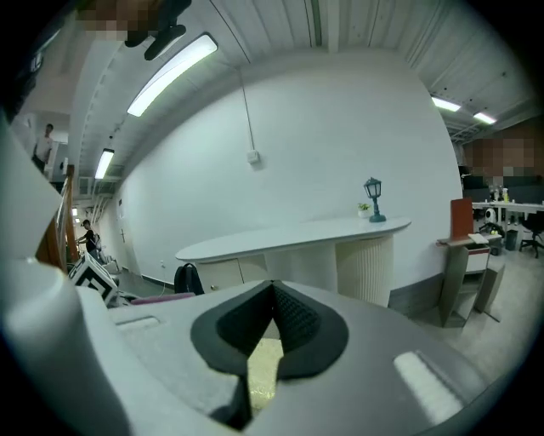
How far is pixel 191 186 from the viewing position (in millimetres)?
1165

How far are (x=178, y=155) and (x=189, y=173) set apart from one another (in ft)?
1.05

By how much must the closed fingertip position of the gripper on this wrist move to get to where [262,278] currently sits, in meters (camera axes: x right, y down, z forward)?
(-0.047, 0.265, 0.534)

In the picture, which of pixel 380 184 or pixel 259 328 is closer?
pixel 259 328

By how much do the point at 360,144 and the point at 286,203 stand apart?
70.7cm

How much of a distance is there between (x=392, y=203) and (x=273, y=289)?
1092 millimetres

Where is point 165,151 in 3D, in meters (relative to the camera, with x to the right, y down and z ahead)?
(-1.378, -0.857, 1.260)

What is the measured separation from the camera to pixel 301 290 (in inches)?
3.38

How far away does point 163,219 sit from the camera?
135.6cm

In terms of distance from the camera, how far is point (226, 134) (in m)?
1.01

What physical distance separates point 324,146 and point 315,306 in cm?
100.7

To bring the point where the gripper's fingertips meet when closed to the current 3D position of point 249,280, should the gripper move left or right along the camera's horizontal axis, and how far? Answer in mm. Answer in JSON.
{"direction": "left", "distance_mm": 101}

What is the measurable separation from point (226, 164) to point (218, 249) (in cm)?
79.5

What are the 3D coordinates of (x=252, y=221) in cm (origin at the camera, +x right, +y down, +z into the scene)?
(-16.4, 3.3, 102.4)

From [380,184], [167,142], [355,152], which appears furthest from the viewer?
[167,142]

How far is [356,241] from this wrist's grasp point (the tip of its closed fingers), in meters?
0.48

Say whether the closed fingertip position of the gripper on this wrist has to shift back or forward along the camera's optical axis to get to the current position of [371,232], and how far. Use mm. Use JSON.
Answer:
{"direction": "forward", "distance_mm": 249}

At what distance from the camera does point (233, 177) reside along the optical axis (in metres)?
1.03

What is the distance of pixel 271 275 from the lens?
3.365 ft

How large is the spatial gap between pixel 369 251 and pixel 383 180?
66.5 cm

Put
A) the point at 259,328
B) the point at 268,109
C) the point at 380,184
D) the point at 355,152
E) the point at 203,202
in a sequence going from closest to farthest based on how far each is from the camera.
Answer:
the point at 259,328, the point at 380,184, the point at 355,152, the point at 268,109, the point at 203,202

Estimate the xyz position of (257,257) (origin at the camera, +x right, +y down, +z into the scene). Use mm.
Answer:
(-73, 200, 629)

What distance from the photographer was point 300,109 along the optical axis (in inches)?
32.47

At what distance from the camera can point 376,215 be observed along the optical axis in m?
0.46

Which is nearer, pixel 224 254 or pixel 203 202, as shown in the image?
pixel 224 254

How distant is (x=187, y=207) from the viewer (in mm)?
1206

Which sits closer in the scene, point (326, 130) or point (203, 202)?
point (326, 130)
